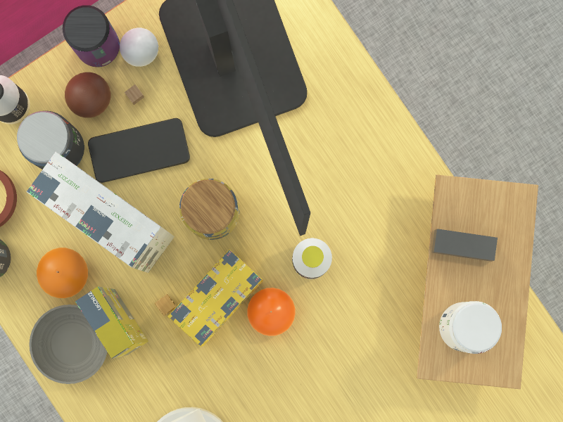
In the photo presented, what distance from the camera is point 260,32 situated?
193.1cm

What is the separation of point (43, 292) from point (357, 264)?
462 mm

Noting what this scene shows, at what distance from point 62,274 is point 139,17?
1.326 ft

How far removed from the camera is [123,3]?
1945 mm

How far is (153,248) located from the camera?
177.8 cm

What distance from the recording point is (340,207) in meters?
1.920

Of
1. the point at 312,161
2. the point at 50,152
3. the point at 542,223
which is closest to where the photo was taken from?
the point at 50,152

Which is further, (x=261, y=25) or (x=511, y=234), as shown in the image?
(x=261, y=25)

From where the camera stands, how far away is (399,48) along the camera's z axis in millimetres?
2733

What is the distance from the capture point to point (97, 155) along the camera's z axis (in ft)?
6.293

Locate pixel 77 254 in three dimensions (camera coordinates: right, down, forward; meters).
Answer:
(-0.294, 0.062, 1.870)

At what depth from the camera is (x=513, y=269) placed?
1.798 metres

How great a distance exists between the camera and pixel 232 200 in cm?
181.8

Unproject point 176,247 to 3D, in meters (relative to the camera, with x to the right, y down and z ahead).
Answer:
(-0.154, 0.053, 1.915)

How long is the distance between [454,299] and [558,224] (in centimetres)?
97.3

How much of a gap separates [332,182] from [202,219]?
0.725ft
